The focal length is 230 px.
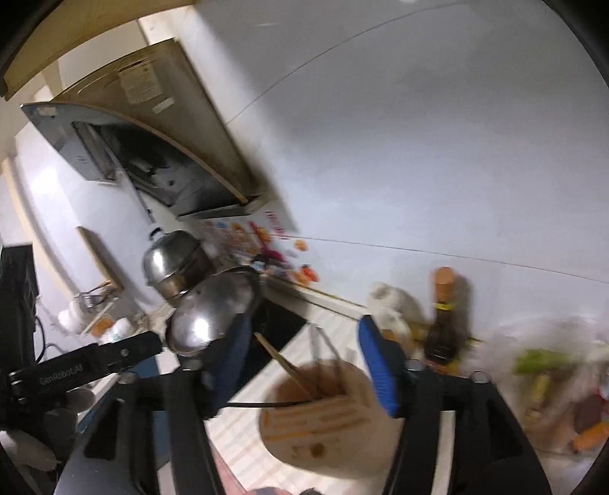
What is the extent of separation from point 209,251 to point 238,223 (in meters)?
0.557

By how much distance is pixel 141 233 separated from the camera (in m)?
0.941

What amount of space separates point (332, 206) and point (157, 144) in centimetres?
33.3

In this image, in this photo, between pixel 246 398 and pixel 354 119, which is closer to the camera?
pixel 354 119

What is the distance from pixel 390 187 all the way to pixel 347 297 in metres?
0.328

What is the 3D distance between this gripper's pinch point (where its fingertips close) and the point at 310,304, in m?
0.554

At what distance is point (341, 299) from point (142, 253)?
98.2 centimetres

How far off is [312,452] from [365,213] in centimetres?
32.0

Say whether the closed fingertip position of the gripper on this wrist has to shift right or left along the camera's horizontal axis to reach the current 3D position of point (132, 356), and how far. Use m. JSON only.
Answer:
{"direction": "left", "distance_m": 0.120}

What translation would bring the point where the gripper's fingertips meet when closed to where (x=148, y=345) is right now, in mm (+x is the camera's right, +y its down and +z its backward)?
(-116, 27, -9)

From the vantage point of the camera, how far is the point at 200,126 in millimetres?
377

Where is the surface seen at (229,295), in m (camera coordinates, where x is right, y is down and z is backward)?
(-0.197, 0.093, -0.594)

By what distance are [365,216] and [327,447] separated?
0.309m

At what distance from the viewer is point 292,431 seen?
203mm

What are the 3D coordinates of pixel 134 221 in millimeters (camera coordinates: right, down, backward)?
(-820, -187, -906)

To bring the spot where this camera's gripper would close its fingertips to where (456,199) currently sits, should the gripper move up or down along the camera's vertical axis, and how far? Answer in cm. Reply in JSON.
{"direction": "up", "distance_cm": 10.5}

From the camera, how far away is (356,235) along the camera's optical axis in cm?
38.5

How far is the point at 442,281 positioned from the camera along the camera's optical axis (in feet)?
0.787

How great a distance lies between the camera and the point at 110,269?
0.851 metres

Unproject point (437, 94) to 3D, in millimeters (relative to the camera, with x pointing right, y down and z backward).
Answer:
(128, -160, -156)

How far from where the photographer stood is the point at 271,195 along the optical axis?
1.585 ft

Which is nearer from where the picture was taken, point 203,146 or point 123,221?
point 203,146

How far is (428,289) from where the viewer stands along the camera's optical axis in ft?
1.124

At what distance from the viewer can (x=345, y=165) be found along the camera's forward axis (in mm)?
303

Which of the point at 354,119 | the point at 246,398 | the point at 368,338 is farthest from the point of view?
the point at 246,398

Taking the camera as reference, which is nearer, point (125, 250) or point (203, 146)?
point (203, 146)

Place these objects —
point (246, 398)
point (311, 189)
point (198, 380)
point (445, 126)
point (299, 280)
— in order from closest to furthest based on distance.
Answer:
1. point (198, 380)
2. point (445, 126)
3. point (311, 189)
4. point (246, 398)
5. point (299, 280)
